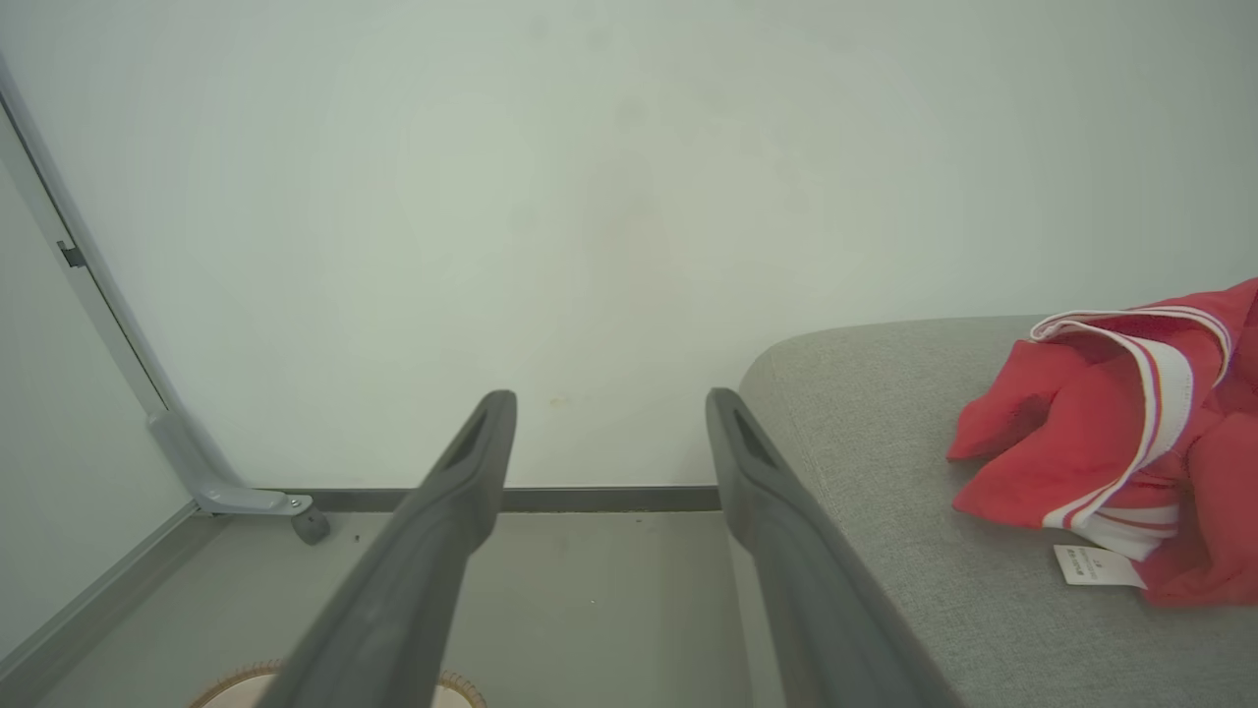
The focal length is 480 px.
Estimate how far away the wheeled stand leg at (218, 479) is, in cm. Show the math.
Physical span ≈ 29.5 cm
Edge pixels: (157, 441), (318, 541)
Span in pixels = √((318 - 157)² + (541 - 441)²) = 190 px
Distance from the camera = focal length × physical span / span in pixels = 480 × 29.5 / 190 = 74.5 cm
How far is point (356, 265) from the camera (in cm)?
61.1
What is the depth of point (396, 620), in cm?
6.4
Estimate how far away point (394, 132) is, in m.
0.53
